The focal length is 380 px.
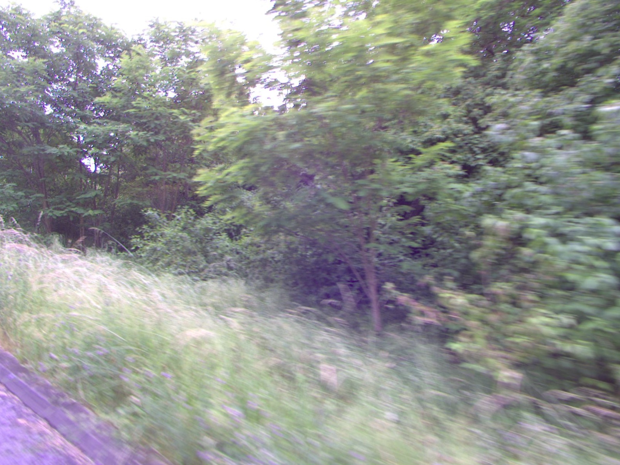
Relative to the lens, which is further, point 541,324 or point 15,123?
point 15,123

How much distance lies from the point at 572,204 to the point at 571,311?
0.90 metres

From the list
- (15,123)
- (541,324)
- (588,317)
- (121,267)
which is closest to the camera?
(541,324)

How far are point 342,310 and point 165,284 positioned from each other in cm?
281

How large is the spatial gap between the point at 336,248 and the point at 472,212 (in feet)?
5.87

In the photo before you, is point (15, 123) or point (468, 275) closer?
point (468, 275)

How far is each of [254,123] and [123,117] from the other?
22.2ft

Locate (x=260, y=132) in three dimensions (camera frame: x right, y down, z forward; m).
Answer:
(-0.44, -0.86, 3.46)

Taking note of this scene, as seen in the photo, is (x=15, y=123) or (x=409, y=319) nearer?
(x=409, y=319)

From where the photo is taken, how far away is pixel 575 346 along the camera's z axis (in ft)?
9.96

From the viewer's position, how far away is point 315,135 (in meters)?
3.50

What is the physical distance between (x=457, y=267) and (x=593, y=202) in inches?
74.0

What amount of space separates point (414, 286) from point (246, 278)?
10.6ft

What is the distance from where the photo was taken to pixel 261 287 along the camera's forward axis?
270 inches

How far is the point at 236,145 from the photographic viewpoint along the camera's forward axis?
425cm

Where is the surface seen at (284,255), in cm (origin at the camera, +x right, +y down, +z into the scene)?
(-45, 38, 671)

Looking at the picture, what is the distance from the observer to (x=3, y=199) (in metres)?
7.80

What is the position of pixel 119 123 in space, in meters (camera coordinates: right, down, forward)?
(-4.22, -2.31, 8.51)

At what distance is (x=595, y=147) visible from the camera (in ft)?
9.28

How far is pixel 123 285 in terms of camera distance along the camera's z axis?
5410 millimetres

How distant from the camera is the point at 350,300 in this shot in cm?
654

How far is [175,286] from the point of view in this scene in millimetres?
5520

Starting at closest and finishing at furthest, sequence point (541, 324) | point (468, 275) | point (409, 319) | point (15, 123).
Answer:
point (541, 324) < point (468, 275) < point (409, 319) < point (15, 123)
